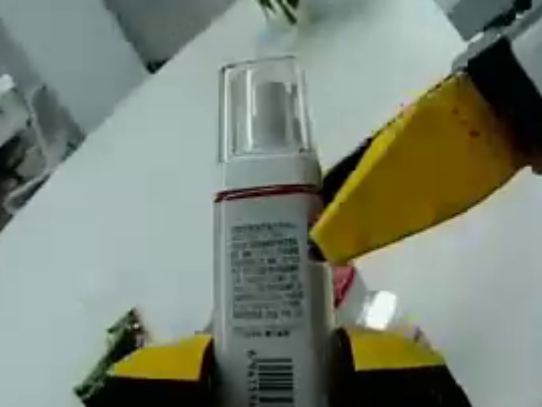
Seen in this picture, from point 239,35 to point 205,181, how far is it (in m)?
0.663

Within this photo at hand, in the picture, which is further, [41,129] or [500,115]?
[41,129]

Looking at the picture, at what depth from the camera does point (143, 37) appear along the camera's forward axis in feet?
11.949

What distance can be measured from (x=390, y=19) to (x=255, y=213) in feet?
2.635

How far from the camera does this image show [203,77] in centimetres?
105.0

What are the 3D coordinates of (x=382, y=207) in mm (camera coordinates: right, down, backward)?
(23, 1, -88)

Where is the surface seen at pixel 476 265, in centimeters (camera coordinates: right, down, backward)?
(18.7, 6.2, -35.5)

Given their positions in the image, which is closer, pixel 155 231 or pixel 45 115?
pixel 155 231

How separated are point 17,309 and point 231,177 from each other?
2.462 ft

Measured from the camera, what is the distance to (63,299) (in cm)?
63.3

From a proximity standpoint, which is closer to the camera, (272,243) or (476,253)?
(272,243)

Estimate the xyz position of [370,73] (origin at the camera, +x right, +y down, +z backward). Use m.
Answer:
(0.168, -0.214, -0.673)

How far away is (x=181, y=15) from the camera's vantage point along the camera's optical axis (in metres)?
3.203

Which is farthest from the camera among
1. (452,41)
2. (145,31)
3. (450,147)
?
(145,31)

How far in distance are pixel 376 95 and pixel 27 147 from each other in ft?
10.938

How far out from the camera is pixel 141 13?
11.163ft

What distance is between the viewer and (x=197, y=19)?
3166 mm

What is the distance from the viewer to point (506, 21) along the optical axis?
0.144 metres

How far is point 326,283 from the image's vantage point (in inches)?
4.38

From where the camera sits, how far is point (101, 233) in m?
0.723

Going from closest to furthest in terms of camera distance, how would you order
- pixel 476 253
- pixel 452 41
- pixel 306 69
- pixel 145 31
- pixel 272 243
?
pixel 272 243, pixel 476 253, pixel 452 41, pixel 306 69, pixel 145 31

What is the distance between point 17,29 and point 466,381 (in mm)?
3038
